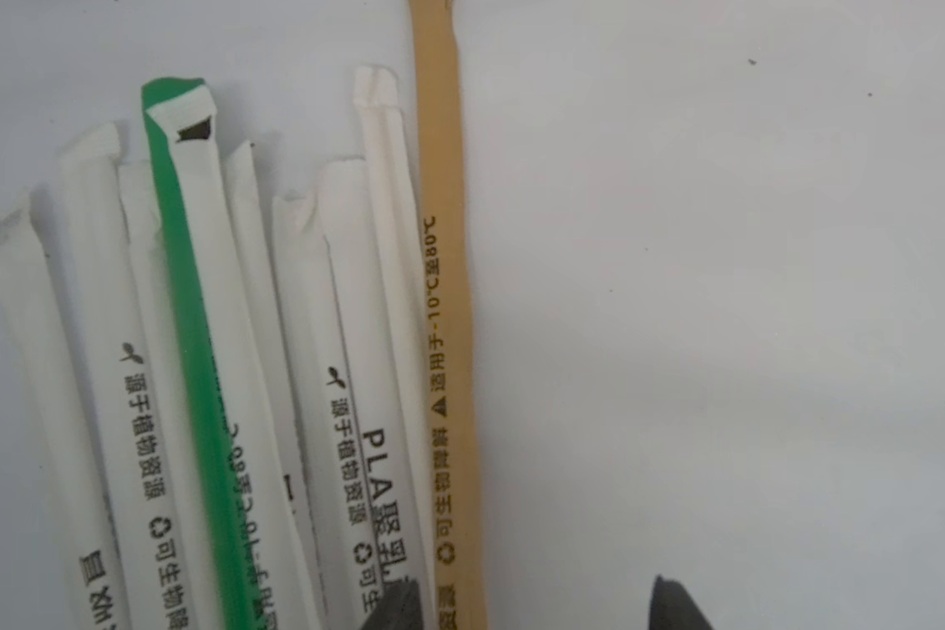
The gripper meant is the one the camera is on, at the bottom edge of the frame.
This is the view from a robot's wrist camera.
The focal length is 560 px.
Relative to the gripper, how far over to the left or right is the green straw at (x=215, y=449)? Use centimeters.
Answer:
7.3 cm left
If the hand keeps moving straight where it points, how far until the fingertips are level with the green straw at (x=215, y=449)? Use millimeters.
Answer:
37 mm
